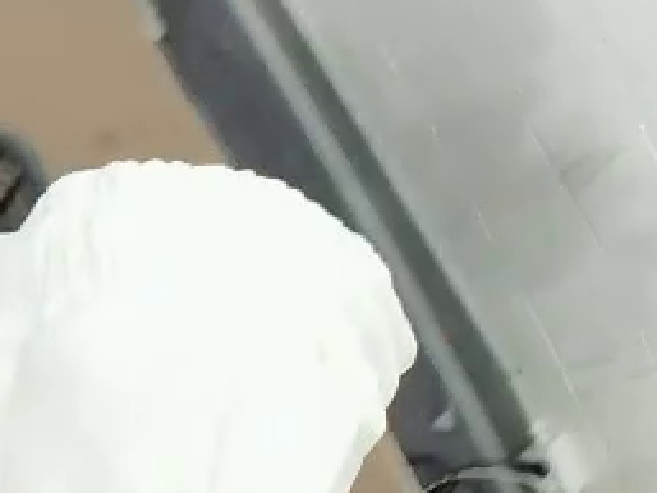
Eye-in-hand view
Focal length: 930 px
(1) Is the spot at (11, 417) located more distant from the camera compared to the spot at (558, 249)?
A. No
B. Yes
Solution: A
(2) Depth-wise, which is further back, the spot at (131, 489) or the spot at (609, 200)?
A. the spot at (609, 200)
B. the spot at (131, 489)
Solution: A
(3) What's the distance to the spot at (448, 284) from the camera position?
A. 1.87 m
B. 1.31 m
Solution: A
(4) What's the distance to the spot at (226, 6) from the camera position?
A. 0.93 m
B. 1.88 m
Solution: B
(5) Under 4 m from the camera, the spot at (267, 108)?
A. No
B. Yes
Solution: B
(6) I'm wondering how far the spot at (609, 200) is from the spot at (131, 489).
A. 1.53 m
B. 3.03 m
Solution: A
